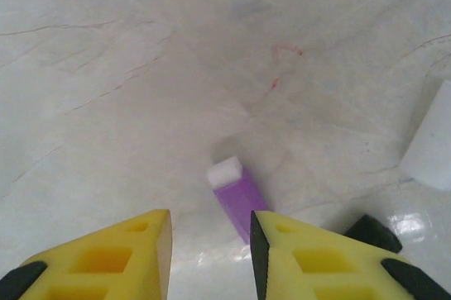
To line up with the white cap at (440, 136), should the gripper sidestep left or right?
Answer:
Right.
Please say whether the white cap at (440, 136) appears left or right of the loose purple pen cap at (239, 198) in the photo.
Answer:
Right.
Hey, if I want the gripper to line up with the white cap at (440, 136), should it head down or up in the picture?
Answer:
Up.
